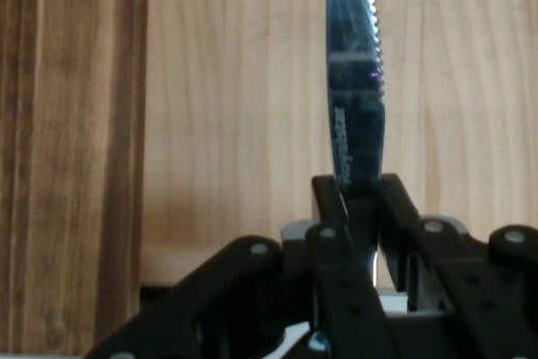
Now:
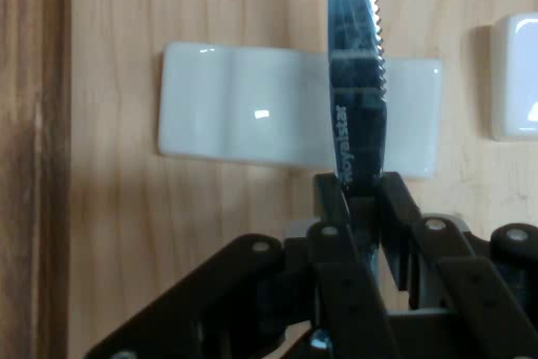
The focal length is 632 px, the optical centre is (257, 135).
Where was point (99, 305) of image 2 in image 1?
[149, 56]
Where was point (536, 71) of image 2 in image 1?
out of view
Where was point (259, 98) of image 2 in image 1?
out of view
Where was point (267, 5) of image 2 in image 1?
out of view
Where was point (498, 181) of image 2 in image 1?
out of view
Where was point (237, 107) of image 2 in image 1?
out of view
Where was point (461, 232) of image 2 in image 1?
on the gripper
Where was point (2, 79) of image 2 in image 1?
out of view
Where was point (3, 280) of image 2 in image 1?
out of view
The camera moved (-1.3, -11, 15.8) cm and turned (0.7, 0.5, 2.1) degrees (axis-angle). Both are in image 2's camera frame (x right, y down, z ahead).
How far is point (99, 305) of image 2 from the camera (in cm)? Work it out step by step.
Same point in image 1: (149, 56)
Lens distortion: small
With the camera's turn undone = (149, 56) rotated by (-0.7, -0.5, -2.1) degrees = (141, 68)
Disparity in y = 68 - 305 = -237 px
Pixels from centre = 68 - 135 = -67 px
Depth = (focal length * move down - pixels from centre * move ahead) / disparity = (632 * (-11) - (-67) * 15.8) / (-237) = (-6952 - (-1058.6)) / (-237) = -5893.4 / (-237) = 24.9 cm
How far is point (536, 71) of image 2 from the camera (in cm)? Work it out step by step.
Same point in image 1: out of view, so can't triangulate
Depth by eye ≈ 22.3 cm
